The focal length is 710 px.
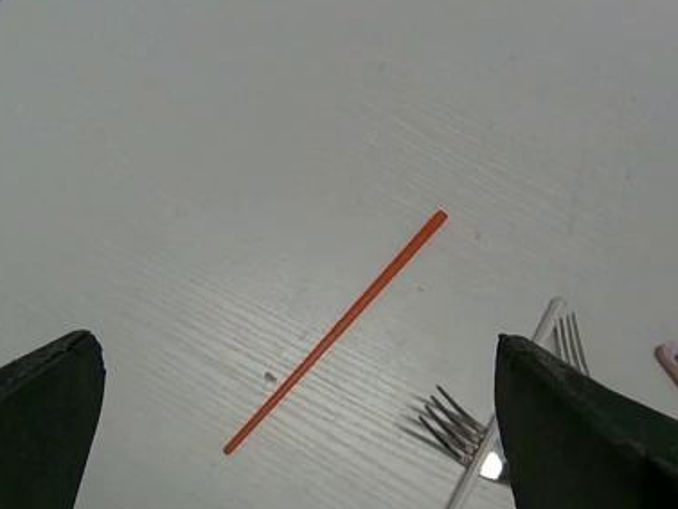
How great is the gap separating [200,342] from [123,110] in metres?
0.146

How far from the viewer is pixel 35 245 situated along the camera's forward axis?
37.6cm

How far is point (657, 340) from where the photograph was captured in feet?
1.424

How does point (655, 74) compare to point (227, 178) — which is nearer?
point (227, 178)

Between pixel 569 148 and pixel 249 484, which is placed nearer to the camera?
pixel 249 484

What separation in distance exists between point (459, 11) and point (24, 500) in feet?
1.465

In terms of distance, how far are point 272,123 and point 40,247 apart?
0.152 meters

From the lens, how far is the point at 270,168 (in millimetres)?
419

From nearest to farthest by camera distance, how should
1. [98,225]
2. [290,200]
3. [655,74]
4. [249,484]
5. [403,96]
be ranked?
1. [249,484]
2. [98,225]
3. [290,200]
4. [403,96]
5. [655,74]

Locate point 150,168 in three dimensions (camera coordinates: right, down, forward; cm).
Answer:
(-10.8, -4.9, 40.4)

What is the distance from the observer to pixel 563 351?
16.48 inches

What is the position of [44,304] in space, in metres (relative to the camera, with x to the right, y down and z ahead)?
(-0.156, 0.027, 0.367)

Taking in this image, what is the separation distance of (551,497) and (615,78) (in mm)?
441

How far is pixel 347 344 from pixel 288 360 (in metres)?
0.035

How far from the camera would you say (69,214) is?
385 millimetres

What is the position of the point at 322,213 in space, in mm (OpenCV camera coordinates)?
(-10, -24, 416)

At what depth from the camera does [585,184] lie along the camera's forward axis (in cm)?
45.9

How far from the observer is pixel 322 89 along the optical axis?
0.443 meters

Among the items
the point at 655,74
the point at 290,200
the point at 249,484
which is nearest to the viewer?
the point at 249,484

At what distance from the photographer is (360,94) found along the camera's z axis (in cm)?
44.8

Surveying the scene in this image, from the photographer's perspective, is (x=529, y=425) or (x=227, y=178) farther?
(x=227, y=178)

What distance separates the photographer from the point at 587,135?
472 millimetres

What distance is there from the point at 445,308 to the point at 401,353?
0.038 meters
